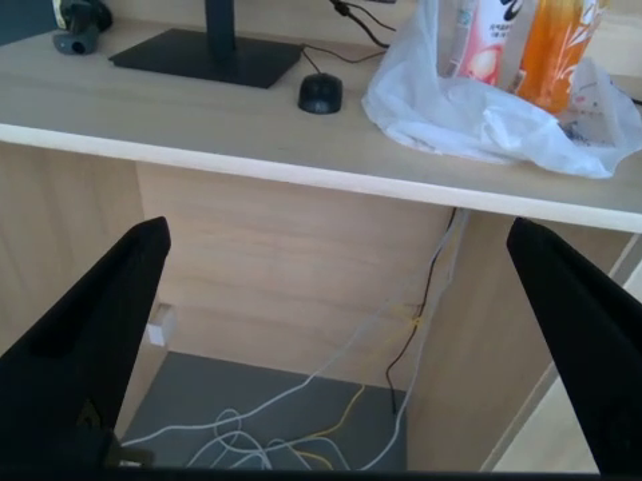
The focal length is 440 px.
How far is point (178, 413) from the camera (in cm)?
124.9
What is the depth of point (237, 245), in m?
1.097
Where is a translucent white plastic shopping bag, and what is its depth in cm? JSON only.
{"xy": [448, 115], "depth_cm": 42.8}
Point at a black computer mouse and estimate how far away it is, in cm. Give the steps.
Position in the image: (320, 94)
Endpoints: (300, 94), (341, 94)
Span in pixels = 341 - 300 = 41 px
Real span: about 4.9 cm
Distance = focal length * real span / span in pixels = 440 * 4.9 / 41 = 52.6 cm
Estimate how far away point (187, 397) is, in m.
1.284
